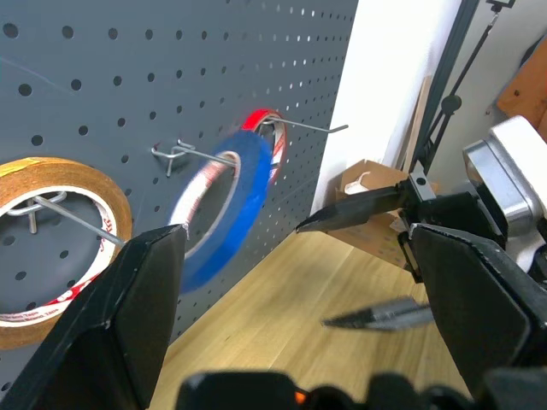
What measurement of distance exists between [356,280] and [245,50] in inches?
13.66

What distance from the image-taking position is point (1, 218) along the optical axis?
0.531 feet

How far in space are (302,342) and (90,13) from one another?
35.7cm

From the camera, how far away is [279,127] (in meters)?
0.36

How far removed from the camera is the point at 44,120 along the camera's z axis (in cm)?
16.6

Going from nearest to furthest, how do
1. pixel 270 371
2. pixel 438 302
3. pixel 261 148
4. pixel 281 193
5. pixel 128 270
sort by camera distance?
pixel 270 371 → pixel 128 270 → pixel 438 302 → pixel 261 148 → pixel 281 193

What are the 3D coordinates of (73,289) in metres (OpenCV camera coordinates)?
(-0.126, 0.053, 0.211)

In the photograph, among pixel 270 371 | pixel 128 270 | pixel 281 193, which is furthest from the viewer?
pixel 281 193

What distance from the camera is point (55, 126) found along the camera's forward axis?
0.17m

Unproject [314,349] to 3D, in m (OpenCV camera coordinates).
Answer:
(0.047, 0.162, 0.378)

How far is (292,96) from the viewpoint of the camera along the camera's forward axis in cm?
37.4

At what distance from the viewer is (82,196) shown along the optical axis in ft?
0.64

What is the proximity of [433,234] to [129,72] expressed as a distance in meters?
0.19

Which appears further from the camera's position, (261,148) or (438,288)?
(261,148)

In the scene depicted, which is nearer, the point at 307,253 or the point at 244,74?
the point at 244,74

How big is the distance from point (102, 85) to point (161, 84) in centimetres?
4.3

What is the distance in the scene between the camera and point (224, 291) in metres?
0.42

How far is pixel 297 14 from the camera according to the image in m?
0.32

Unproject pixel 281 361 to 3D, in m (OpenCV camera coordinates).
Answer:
(0.009, 0.167, 0.359)

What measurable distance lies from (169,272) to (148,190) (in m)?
0.17

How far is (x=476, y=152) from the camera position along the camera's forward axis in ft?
0.54

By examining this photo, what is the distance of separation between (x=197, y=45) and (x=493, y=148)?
0.637 ft

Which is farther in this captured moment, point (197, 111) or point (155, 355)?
point (197, 111)
